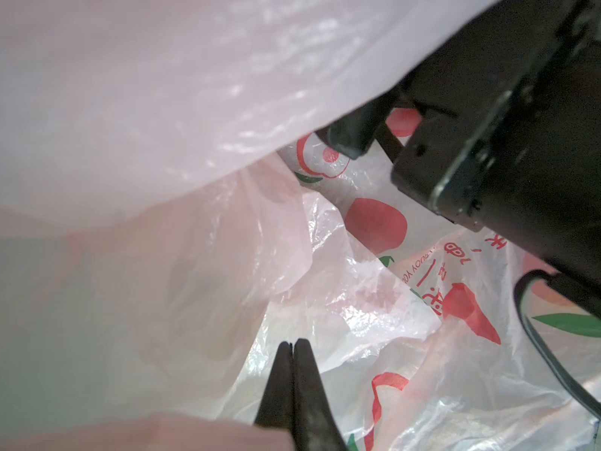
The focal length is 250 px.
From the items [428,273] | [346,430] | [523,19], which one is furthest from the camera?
[428,273]

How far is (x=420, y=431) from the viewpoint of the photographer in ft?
0.500

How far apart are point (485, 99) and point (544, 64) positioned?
0.020 metres

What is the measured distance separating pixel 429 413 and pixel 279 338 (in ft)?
0.322

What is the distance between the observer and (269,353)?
0.464 feet

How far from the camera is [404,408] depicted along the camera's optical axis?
157mm

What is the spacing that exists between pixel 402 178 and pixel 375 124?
0.022 meters

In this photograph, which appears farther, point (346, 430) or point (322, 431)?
point (346, 430)

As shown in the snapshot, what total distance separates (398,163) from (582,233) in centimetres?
4.6

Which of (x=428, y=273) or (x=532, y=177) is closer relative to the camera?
(x=532, y=177)

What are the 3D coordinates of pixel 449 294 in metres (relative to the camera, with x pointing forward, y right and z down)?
(0.187, 0.108, 0.046)

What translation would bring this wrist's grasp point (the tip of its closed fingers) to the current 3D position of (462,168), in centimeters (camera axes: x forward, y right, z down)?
(-3.8, 4.0, -5.9)

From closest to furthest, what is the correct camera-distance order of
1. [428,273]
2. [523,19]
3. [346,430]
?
[523,19] < [346,430] < [428,273]

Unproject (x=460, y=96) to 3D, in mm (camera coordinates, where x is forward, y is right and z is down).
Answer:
(56, 36, -27)

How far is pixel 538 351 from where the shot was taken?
15.1 cm

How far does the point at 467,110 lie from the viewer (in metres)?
0.055

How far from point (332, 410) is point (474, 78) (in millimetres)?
168

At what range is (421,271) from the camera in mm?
209

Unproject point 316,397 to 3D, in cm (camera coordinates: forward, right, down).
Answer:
(6.9, 0.4, 4.3)

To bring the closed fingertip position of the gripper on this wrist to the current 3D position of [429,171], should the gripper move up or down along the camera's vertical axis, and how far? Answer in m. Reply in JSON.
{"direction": "up", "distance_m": 0.059}

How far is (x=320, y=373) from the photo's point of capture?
0.152m

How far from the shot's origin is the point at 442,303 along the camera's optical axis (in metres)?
0.186

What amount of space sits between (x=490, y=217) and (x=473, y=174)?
23mm

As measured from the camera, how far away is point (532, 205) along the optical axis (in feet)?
0.223

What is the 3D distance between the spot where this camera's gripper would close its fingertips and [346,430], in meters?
0.091

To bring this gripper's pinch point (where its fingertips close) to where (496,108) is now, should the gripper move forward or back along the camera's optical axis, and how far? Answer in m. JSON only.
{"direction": "back", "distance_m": 0.044}

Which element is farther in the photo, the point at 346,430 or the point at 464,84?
the point at 346,430
